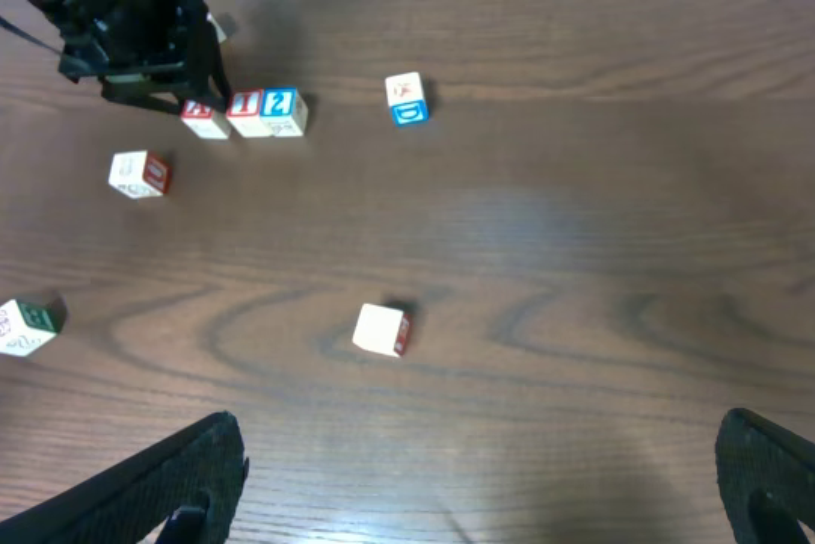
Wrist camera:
**To aim straight at the cube at (405, 85), how far up or down in the end effector's frame should the gripper travel, in inches?**
1.6 in up

**What's the z-distance of the cube at (405, 85) from the camera, in inches?**
around 16.6 in

**Should the end effector go left or right so it's aligned with the cube at (405, 85)?**
left

